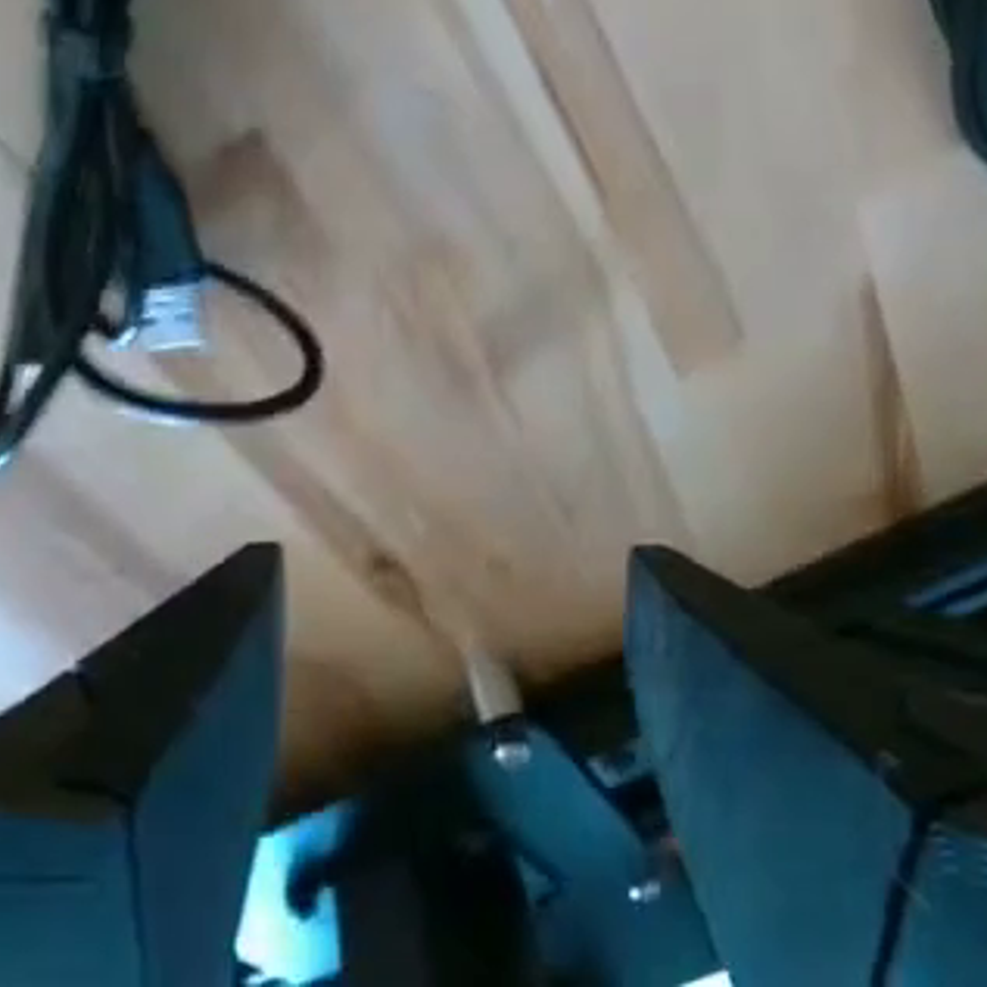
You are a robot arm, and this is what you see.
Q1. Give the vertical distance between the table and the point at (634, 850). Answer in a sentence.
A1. It's 2.8 centimeters up.

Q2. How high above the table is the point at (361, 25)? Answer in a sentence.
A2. Its height is 0.0 centimeters.

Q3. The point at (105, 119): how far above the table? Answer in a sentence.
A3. Its height is 1.6 centimeters.

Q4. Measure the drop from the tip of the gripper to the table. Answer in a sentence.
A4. The tips are 9.7 centimeters up.

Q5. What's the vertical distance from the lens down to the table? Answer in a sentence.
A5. It's 16.8 centimeters up.

